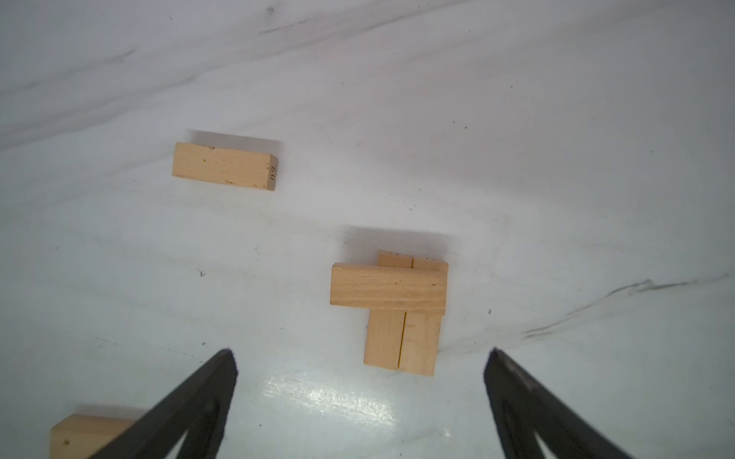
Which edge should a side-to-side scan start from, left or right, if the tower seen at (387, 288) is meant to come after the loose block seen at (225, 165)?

Left

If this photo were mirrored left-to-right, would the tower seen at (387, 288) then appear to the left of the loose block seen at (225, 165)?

Yes

